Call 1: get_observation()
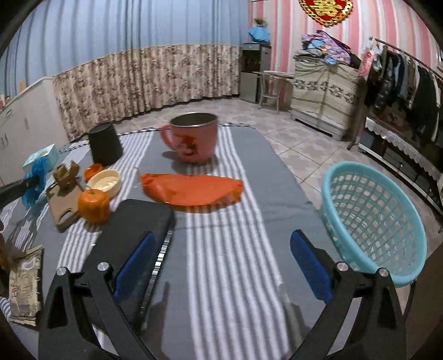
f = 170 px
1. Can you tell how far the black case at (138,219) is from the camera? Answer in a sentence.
That's 17 centimeters.
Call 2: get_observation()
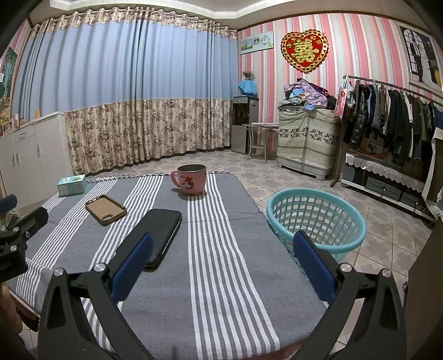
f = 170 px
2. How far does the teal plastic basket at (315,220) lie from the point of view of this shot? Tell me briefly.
Close to 46 centimeters.
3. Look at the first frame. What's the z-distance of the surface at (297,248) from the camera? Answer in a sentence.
The surface at (297,248) sits about 9 centimeters away.
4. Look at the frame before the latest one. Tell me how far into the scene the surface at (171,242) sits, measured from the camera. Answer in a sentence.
Its depth is about 16 centimeters.
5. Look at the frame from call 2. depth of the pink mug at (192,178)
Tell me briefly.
Around 43 centimeters.
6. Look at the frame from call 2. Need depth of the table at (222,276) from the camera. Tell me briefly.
21 centimeters from the camera.
